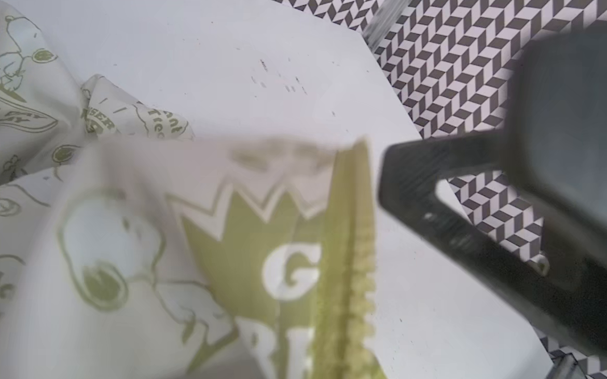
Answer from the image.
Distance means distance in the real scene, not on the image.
Any idea how far the spot at (464,331) is from the spot at (130,118)? 42.8 cm
What depth would a depth sensor at the camera report for the spot at (18,95)? 27.7 cm
Check: the spot at (179,63) nearer than 65 cm to camera? yes
Is the spot at (307,105) set back farther from the camera than the spot at (130,118)? yes
quick q: the spot at (434,115) under 200 cm from the cam? yes
Compute the depth of the spot at (125,23) in camera coordinates. 41.6 cm
How much distance lies between the spot at (179,63) and the spot at (18,95), point to point? 17.4 cm
Tell me the distance from the viewpoint to the spot at (464,331). 42.7 cm
